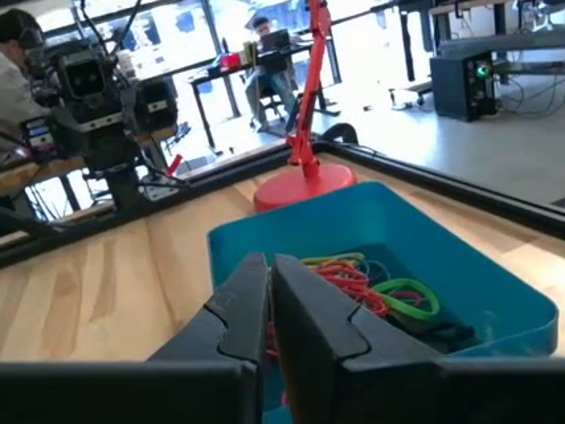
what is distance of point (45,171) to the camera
Approximately 153.2 centimeters.
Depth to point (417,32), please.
Approximately 414.7 centimeters.
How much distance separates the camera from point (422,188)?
Approximately 57.7 centimeters.
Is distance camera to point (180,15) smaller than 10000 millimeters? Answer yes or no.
Yes.
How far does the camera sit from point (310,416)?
Approximately 7.8 centimeters.
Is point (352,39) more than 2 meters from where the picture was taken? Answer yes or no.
Yes.
